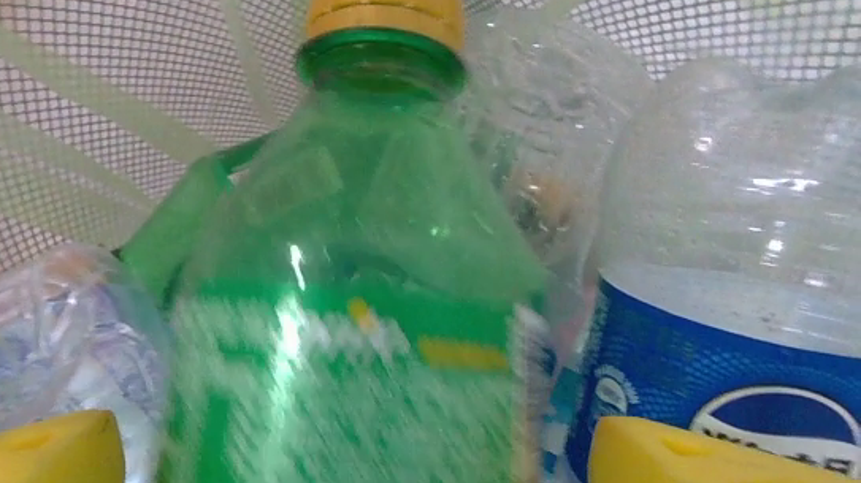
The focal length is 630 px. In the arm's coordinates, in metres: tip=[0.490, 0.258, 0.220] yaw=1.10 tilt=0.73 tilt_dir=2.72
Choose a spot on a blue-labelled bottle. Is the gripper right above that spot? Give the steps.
Blue-labelled bottle: at (734, 376)
Going straight down, the gripper lands at: (357, 446)
Gap right in the image ≈ 0.065 m
Gap up in the image ≈ 0.011 m
Image right, in the arm's axes = (cos(yaw), sin(yaw)) = (cos(1.10), sin(1.10)) = (0.454, 0.891)
Image up, in the arm's axes = (-sin(yaw), cos(yaw)) = (-0.891, 0.454)
Move = gap right × image right + gap up × image up = 0.065 × (0.454, 0.891) + 0.011 × (-0.891, 0.454) = (0.020, 0.063) m
Goal = tip + move = (0.490, 0.258) + (0.020, 0.063) = (0.510, 0.321) m
Distance to move = √(0.020² + 0.063²) = 0.066 m
Lined up (within 0.02 m)? 0.066 ≥ 0.02, so no
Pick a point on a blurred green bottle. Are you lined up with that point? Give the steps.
Blurred green bottle: at (354, 344)
Going straight down, the gripper lands at: (357, 446)
Gap right in the image ≈ 0.001 m
Gap up in the image ≈ 0.014 m
Image right, in the arm's axes = (cos(yaw), sin(yaw)) = (cos(1.10), sin(1.10)) = (0.454, 0.891)
Image up, in the arm's axes = (-sin(yaw), cos(yaw)) = (-0.891, 0.454)
Move = gap right × image right + gap up × image up = 0.001 × (0.454, 0.891) + 0.014 × (-0.891, 0.454) = (-0.012, 0.007) m
Goal = tip + move = (0.490, 0.258) + (-0.012, 0.007) = (0.478, 0.265) m
Distance to move = √((-0.012)² + 0.007²) = 0.014 m
Lined up (within 0.02 m)? 0.014 < 0.02, so yes
